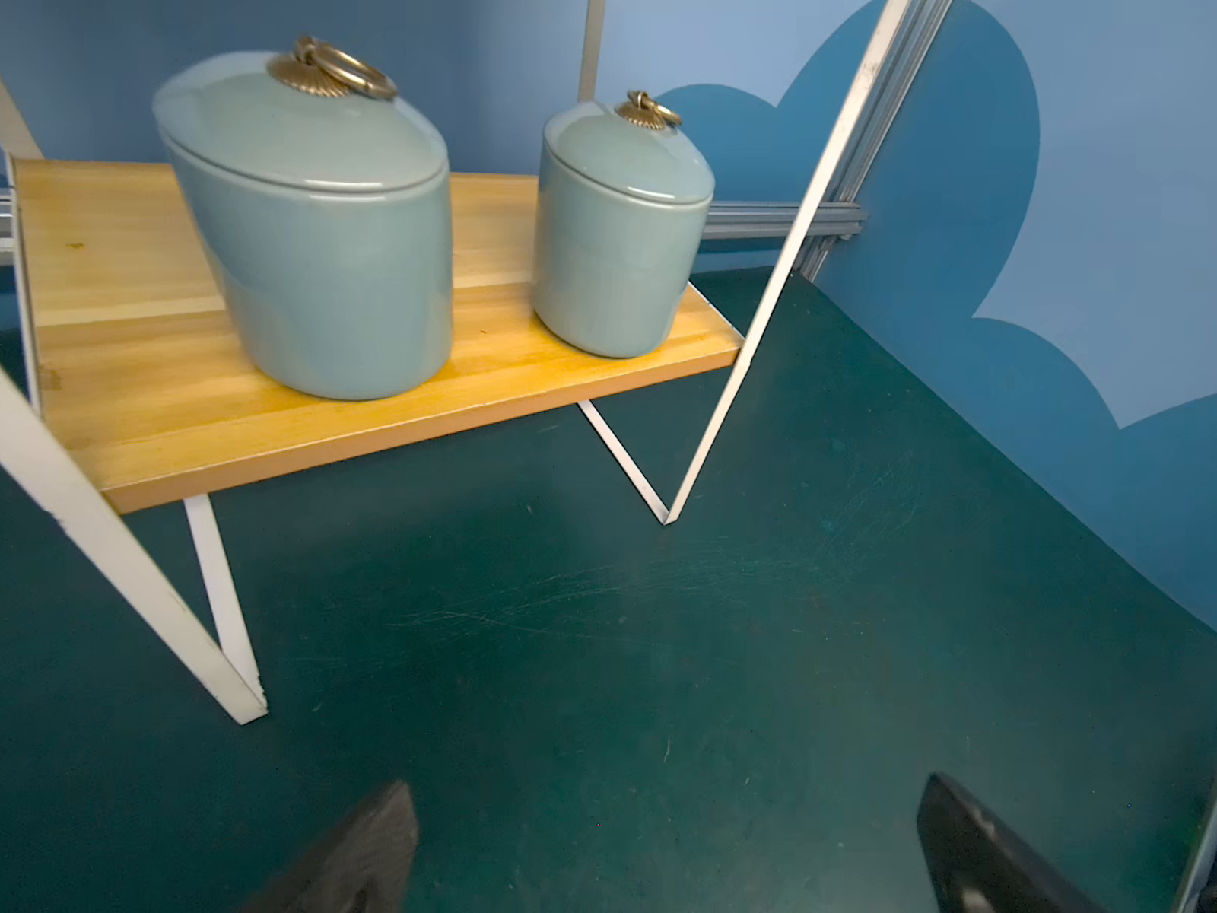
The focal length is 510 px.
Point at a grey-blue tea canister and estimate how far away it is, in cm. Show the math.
Pixel: (311, 166)
Edge pixels: (210, 262), (448, 170)
Size in the image = √((448 - 210)² + (262 - 170)²) = 255 px
Physical size ≈ 7.6 cm
Distance = focal length · physical size / size in the image = 510 · 7.6 / 255 = 15.2 cm
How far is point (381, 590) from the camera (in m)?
0.308
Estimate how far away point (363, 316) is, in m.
0.168
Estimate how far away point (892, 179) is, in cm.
70.5
